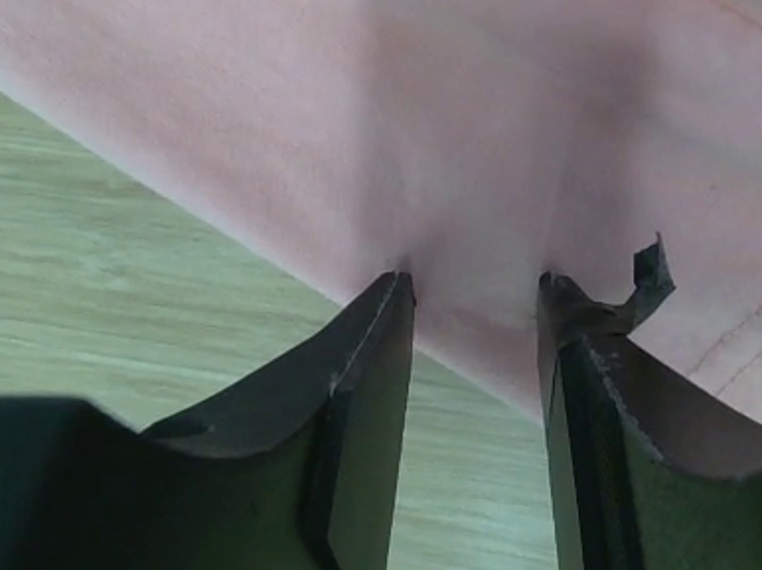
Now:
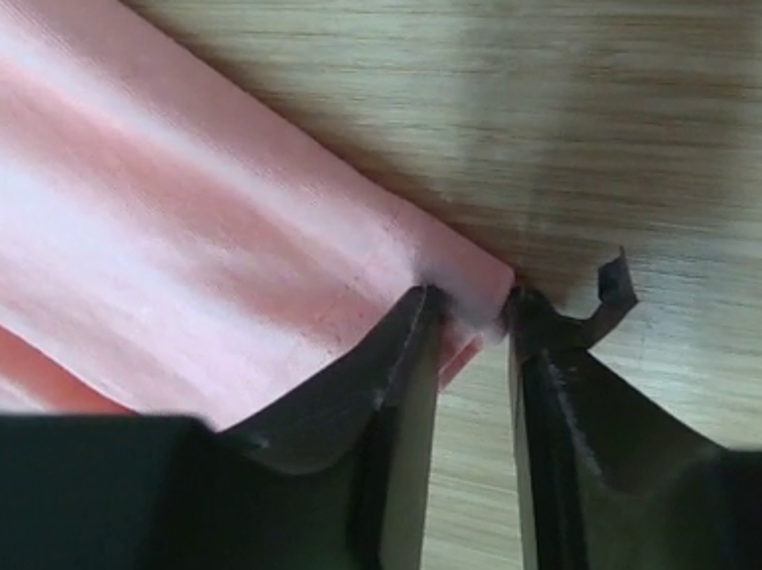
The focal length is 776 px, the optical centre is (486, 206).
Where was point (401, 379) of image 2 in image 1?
on the gripper
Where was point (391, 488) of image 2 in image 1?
on the gripper
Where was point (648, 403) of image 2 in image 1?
on the gripper
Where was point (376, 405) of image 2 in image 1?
on the gripper
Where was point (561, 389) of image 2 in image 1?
on the gripper
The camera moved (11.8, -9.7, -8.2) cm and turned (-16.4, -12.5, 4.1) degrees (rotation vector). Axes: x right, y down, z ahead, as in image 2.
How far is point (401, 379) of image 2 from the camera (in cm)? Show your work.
Match in image 1: it moves with the camera, so can't triangulate
Depth ≈ 9.5 cm
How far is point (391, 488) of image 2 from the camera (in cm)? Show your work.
Match in image 1: it moves with the camera, so can't triangulate
Depth ≈ 7.9 cm
